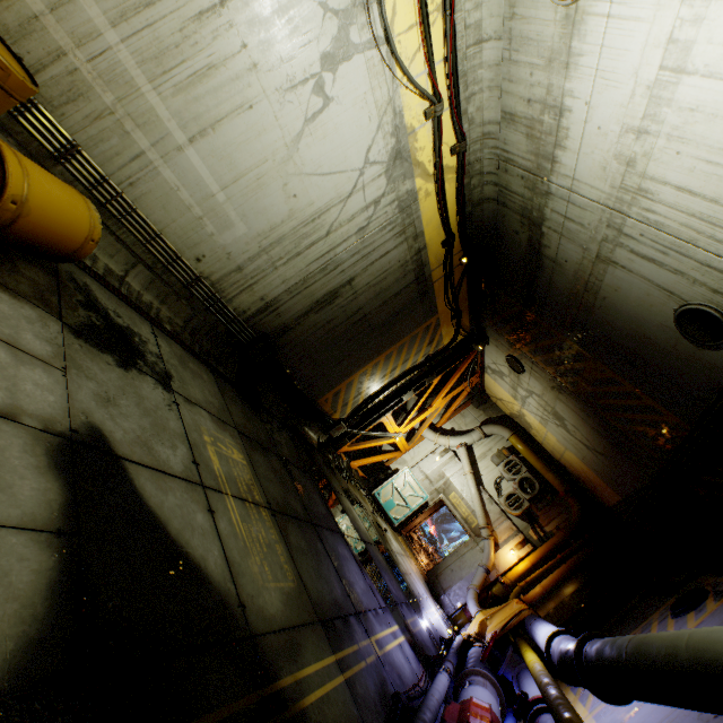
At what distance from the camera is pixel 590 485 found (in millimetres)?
13602

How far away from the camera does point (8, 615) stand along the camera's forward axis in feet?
5.36

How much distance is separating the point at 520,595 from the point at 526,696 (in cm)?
806

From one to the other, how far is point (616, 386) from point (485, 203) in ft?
17.8

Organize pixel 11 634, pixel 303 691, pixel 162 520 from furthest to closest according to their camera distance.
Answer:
pixel 303 691 → pixel 162 520 → pixel 11 634

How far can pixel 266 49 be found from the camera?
4664 mm

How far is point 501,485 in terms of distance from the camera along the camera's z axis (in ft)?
50.3

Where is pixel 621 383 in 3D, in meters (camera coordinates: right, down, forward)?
(6.13, 0.52, 8.51)

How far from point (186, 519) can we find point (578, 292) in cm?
834

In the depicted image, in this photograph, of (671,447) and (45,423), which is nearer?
(45,423)

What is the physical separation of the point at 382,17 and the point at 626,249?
17.3 ft

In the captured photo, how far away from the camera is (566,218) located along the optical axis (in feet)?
22.7

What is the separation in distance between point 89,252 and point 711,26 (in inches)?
275

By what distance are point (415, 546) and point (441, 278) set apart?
13.2 meters

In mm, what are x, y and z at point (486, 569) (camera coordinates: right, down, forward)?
(4597, 7675, 13312)

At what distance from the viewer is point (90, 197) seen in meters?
4.71

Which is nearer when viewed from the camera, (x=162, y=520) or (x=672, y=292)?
(x=162, y=520)

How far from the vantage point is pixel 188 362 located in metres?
5.91

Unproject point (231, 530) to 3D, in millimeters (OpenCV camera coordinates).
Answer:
(-1362, 1763, 3773)

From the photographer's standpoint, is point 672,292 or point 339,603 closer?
point 339,603

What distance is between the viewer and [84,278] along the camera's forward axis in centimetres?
449

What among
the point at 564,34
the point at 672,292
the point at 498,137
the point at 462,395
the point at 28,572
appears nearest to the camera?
the point at 28,572

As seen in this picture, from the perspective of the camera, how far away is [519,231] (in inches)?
327
